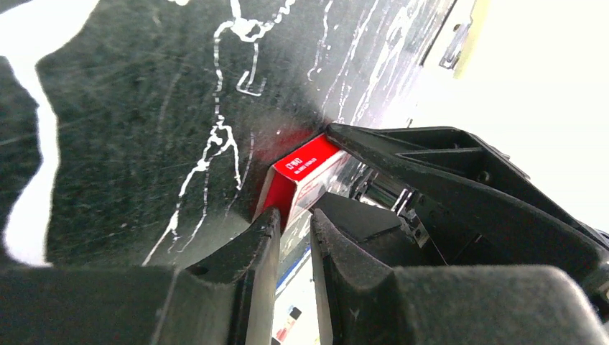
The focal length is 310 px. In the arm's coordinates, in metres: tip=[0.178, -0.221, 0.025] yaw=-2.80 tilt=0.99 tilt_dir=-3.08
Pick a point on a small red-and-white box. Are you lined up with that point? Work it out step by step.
Small red-and-white box: pixel (299, 176)
Spot straight below the gripper: (269, 196)
Offset right in the image ~ 0.010 m
Offset up in the image ~ 0.017 m
Image right, in the arm's axes = (cos(yaw), sin(yaw)) = (cos(-2.80), sin(-2.80)) = (-0.942, -0.335)
Image up, in the arm's axes = (-sin(yaw), cos(yaw)) = (0.335, -0.942)
Move = offset right * image right + offset up * image up = 0.010 * (-0.942, -0.335) + 0.017 * (0.335, -0.942) = (-0.004, -0.019) m
Target = tip + move = (0.178, -0.221) + (-0.004, -0.019) = (0.174, -0.240) m
Distance to move = sqrt((-0.004)**2 + (-0.019)**2) = 0.019 m
Lined up (within 0.02 m)? 0.019 < 0.02, so yes
